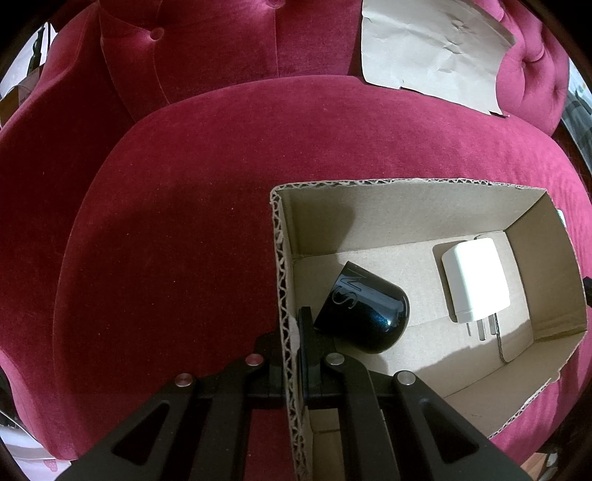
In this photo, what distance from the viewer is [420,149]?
18.0cm

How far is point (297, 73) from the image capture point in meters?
0.260

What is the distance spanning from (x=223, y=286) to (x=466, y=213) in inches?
6.24

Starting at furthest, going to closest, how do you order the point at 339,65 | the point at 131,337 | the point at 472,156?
the point at 339,65 > the point at 472,156 > the point at 131,337

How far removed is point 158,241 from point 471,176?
0.291 m

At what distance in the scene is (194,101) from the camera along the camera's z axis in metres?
0.240

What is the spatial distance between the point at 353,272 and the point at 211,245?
0.327 ft

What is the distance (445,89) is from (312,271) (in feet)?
1.155

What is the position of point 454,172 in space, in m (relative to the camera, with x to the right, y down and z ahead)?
(0.150, -0.079, 0.169)

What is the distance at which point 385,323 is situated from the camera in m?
0.091

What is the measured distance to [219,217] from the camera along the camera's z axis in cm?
16.0

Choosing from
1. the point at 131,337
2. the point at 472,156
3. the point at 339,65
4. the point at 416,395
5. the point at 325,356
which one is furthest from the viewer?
the point at 339,65

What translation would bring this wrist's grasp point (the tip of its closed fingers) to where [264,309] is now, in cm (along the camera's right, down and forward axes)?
(-1.9, -0.3, 0.4)

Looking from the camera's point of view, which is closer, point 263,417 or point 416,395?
point 416,395

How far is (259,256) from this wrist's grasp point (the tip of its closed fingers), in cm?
4.5

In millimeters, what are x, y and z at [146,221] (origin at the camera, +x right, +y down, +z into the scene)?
(-129, -29, 165)

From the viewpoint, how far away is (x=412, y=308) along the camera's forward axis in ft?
0.420

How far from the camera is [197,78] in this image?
0.794 ft

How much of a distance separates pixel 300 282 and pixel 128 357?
5.52 inches

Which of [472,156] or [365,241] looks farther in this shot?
[472,156]

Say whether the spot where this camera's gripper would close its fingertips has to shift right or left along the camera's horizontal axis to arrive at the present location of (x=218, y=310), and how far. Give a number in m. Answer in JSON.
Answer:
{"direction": "left", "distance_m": 0.048}

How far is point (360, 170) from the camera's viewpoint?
171 mm

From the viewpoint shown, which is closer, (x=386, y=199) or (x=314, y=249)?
(x=386, y=199)

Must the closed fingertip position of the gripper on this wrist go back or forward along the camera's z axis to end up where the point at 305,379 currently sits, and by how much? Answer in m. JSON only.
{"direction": "back", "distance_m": 0.063}

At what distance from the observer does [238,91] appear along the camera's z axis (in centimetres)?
23.7

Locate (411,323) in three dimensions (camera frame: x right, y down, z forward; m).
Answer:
(0.071, 0.042, 0.125)

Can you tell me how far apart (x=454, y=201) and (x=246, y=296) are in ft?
0.430
